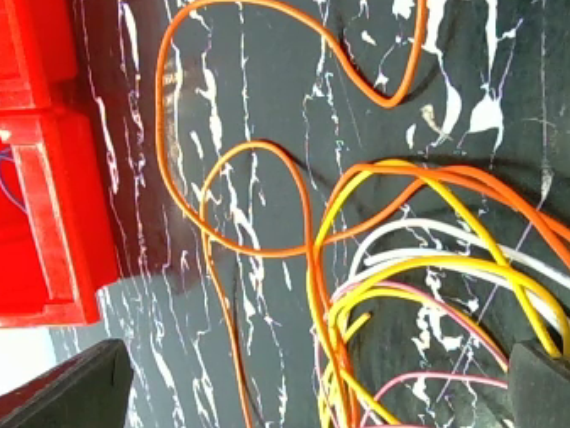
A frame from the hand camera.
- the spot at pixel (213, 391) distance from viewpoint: 32.2 cm
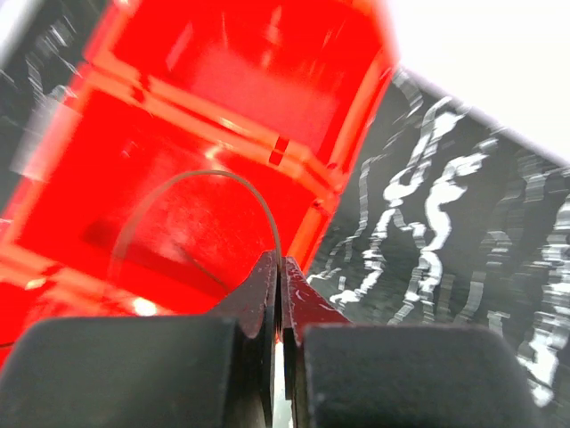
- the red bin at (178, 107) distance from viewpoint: 20.6 cm
